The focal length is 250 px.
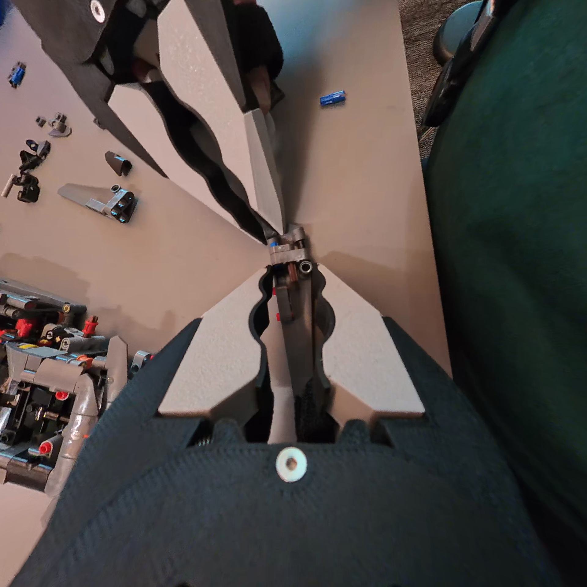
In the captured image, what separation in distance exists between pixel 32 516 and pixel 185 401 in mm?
250

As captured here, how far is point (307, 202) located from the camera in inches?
6.31

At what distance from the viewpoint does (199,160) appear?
0.134m

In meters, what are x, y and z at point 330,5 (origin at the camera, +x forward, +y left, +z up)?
(0.172, -0.025, 0.201)

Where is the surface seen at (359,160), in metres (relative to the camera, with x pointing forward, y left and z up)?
(0.155, -0.041, 0.083)

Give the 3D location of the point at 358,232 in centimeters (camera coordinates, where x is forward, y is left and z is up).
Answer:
(15.0, -3.9, 3.7)

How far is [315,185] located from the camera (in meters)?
0.160

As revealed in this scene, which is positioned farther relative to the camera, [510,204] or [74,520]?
[510,204]

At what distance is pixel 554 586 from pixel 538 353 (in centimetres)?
7.4

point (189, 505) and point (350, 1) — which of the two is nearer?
point (189, 505)

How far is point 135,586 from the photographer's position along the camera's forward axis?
0.036 meters

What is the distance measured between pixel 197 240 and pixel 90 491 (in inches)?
6.05

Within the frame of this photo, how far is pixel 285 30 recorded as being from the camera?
0.179 metres

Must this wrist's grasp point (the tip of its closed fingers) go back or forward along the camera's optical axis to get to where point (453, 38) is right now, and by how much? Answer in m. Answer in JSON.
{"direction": "forward", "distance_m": 0.688}

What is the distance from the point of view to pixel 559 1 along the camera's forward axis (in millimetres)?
72

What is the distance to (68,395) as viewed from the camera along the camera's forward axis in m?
0.145

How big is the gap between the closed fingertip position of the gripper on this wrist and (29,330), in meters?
0.183

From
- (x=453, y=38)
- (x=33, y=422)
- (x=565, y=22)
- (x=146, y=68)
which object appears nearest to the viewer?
(x=565, y=22)

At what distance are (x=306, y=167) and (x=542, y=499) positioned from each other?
205 millimetres

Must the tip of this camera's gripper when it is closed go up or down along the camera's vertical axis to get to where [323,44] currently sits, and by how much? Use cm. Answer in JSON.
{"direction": "up", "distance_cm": 15.6}

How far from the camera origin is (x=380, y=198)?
5.86 inches

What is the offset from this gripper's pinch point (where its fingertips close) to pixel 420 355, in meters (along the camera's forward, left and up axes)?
(-0.074, -0.040, -0.035)

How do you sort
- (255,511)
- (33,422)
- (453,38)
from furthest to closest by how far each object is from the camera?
(453,38) > (33,422) > (255,511)

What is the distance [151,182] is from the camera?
0.194 metres

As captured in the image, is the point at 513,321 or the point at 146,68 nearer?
the point at 513,321

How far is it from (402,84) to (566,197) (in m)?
0.131

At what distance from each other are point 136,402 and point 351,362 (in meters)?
0.060
